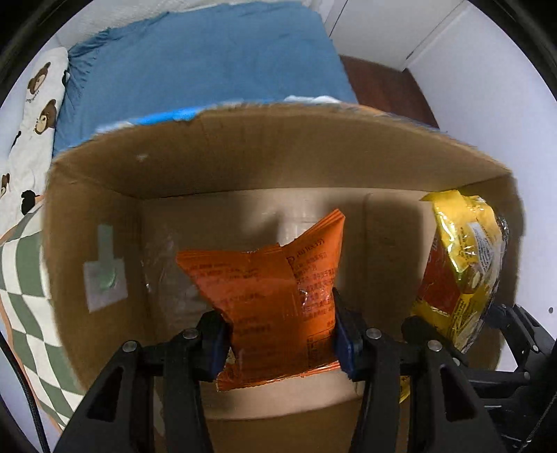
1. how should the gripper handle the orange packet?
Hold it with a light grip so the packet doesn't burst and its contents don't get crushed.
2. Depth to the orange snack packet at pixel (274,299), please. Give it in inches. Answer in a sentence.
It's roughly 3.2 inches from the lens.
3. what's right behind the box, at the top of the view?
a blue pillow or cushion
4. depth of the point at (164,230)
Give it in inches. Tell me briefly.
6.1 inches from the camera.
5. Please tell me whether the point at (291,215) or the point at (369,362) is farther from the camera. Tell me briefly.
Probably the point at (291,215).
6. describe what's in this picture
Black grippers hold a shiny orange packet over an open cardboard box, with a yellow and red packet at the right and a blue cushion behind the box.
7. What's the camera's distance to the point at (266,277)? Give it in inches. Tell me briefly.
About 3.3 inches from the camera.
